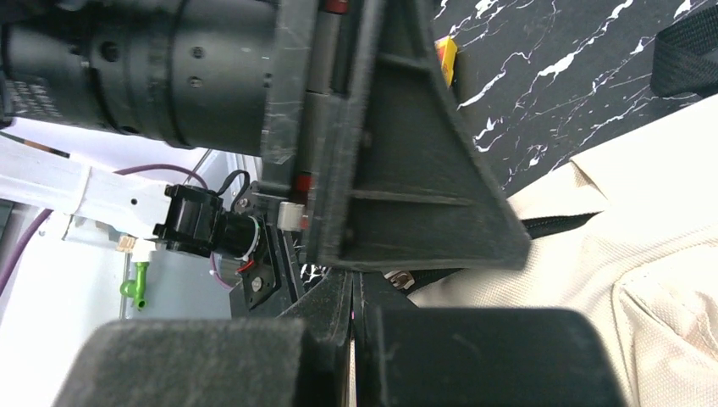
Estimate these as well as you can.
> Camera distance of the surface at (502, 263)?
13.7 centimetres
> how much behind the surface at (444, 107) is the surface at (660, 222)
4.6 centimetres
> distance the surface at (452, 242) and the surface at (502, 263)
2.3 centimetres
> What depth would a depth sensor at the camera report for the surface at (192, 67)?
11.6 centimetres
